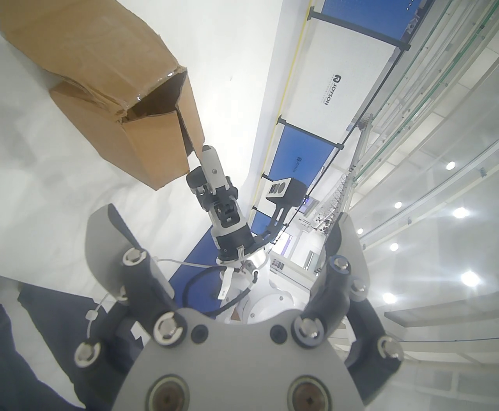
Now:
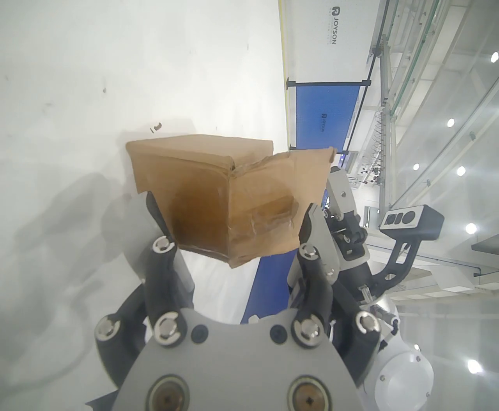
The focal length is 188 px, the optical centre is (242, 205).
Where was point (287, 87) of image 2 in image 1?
[278, 122]
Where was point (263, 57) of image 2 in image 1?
[242, 89]
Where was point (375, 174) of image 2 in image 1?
[325, 225]
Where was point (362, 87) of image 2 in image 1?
[336, 148]
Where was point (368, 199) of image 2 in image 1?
[314, 245]
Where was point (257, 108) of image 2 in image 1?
[224, 124]
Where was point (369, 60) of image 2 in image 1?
[348, 128]
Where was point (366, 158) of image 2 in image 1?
[323, 209]
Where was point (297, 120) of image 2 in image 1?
[277, 153]
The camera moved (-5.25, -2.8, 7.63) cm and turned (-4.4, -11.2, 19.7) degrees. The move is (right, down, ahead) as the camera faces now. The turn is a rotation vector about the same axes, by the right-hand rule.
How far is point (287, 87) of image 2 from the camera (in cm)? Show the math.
Match in image 1: (278, 122)
Lens distortion: small
Without the rotation = (278, 122) rotated by (4.4, 11.2, -19.7) degrees = (283, 86)
Parallax in x = 283 - 287 = -4 px, too small to triangulate
Depth ~ 298.7 cm
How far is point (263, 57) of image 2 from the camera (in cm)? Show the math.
Match in image 1: (242, 89)
Lens distortion: too large to triangulate
Depth ~ 31.6 cm
